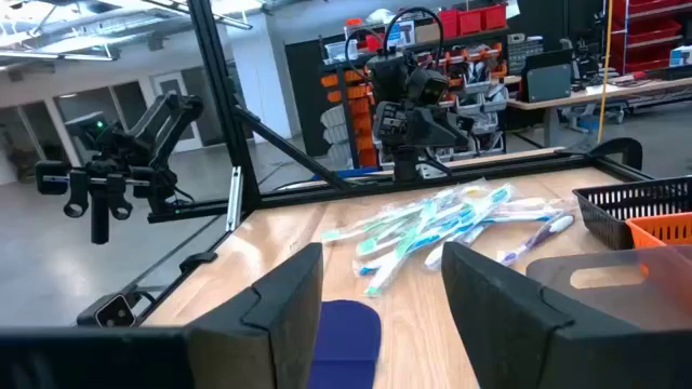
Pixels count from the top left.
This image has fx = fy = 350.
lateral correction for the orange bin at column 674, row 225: 0.322m right
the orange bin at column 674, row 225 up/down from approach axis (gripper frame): 0.096m down
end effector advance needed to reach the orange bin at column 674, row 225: 0.225m
